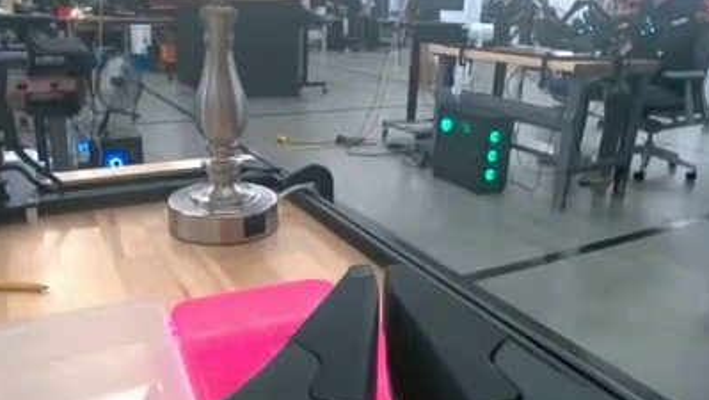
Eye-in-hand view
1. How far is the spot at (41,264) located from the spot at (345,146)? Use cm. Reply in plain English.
Approximately 387 centimeters.
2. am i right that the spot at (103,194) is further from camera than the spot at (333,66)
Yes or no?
no
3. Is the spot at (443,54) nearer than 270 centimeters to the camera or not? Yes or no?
no
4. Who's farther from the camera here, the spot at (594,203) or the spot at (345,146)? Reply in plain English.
That would be the spot at (345,146).
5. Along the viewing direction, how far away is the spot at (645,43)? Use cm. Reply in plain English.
It's roughly 337 centimeters from the lens.
